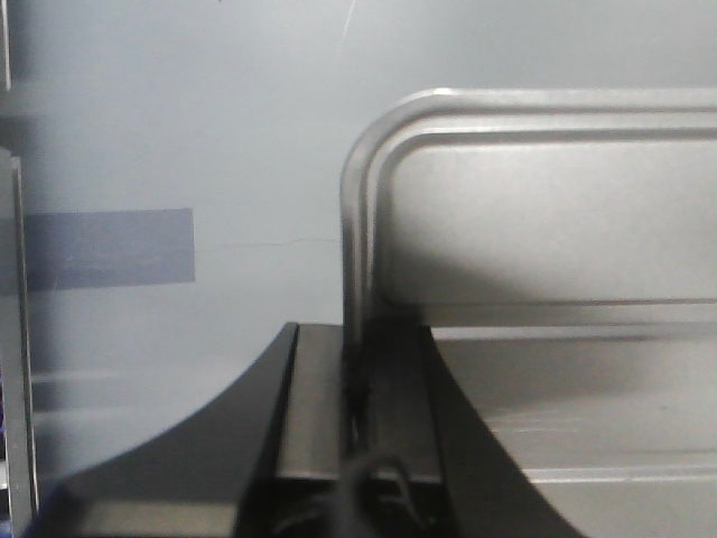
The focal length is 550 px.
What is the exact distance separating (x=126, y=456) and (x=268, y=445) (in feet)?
0.06

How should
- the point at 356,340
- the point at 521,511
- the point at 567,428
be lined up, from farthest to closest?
the point at 567,428, the point at 356,340, the point at 521,511

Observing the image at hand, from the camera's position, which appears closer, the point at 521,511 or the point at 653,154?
the point at 521,511

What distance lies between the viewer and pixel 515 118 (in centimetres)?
10.7

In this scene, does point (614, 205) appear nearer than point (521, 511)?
No

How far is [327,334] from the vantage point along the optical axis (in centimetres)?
11.7

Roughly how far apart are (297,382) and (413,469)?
0.03 meters

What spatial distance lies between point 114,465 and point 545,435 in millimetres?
118

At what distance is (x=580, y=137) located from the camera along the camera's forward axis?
0.11 m

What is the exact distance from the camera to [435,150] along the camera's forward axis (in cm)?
10.8

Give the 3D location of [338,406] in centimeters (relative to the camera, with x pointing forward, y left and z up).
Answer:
(9.2, 0.1, -2.7)

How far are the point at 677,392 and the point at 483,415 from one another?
0.05 m

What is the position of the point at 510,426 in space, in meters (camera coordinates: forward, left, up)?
(0.144, -0.044, -0.048)

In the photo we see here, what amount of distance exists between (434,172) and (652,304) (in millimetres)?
59

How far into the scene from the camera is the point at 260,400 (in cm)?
8.5

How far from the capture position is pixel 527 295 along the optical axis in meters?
0.12

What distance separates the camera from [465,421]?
0.08m

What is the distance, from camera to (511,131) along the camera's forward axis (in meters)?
0.11

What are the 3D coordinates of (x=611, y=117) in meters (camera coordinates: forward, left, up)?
(0.108, -0.052, 0.025)

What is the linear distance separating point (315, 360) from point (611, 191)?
0.228 ft

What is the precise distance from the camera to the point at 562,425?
0.15 meters

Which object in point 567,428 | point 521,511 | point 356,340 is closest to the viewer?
point 521,511
